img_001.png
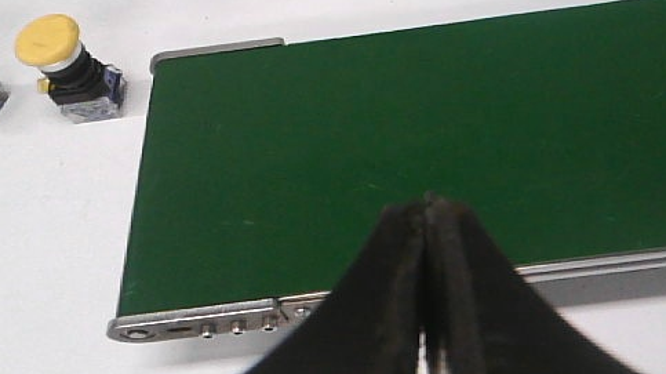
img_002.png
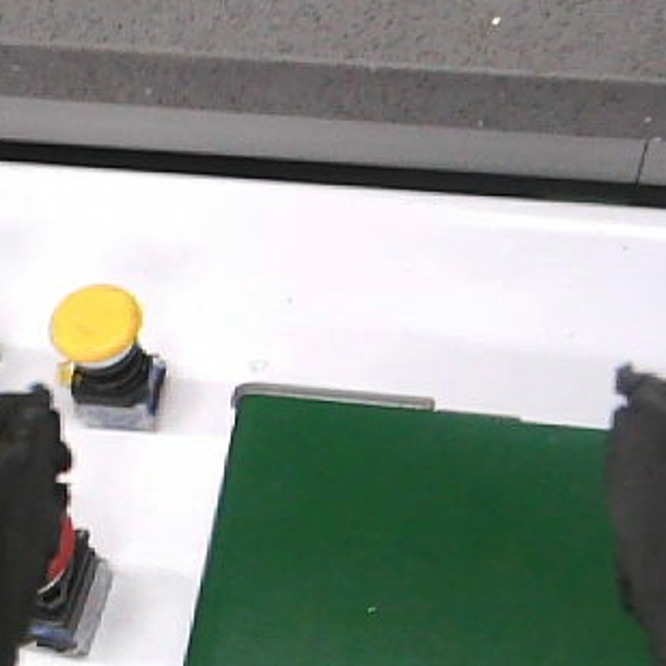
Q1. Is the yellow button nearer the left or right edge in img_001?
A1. left

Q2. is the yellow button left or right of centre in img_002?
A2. left

